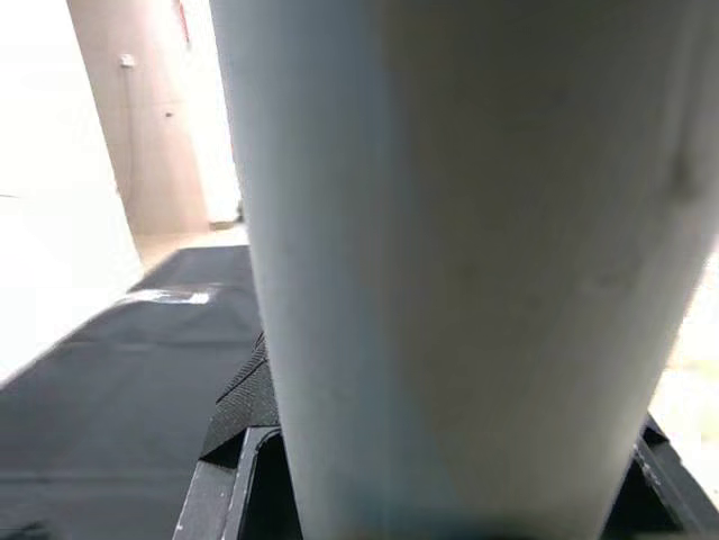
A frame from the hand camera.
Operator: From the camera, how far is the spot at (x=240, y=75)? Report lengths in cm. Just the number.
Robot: 4
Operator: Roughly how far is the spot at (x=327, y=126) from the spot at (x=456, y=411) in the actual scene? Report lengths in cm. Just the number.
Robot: 3
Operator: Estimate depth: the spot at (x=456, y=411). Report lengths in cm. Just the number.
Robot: 5
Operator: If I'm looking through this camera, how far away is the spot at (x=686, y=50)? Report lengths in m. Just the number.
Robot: 0.03
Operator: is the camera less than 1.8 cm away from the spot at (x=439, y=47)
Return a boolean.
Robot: false
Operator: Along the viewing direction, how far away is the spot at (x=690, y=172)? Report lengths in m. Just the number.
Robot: 0.04
